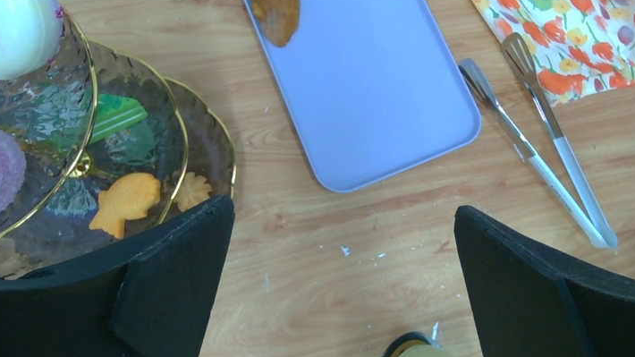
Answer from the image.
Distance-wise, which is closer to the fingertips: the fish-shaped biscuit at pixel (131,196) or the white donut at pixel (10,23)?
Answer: the white donut
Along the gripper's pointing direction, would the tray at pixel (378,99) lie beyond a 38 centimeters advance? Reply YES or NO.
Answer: NO
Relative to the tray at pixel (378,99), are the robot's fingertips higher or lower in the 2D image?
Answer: lower
